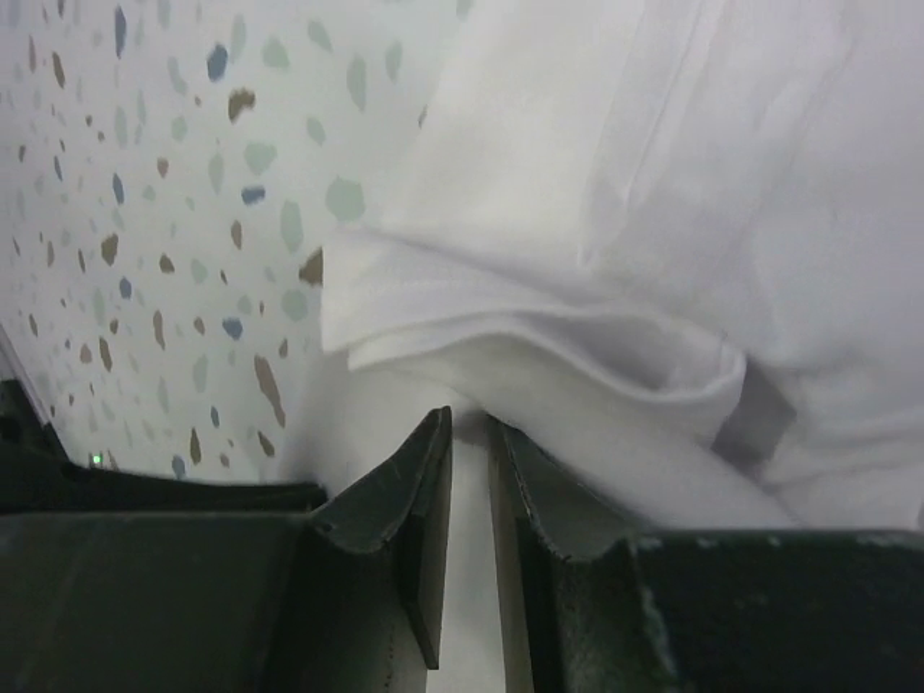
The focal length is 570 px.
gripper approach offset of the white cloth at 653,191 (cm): 2.5
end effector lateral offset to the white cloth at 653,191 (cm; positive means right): 4.1
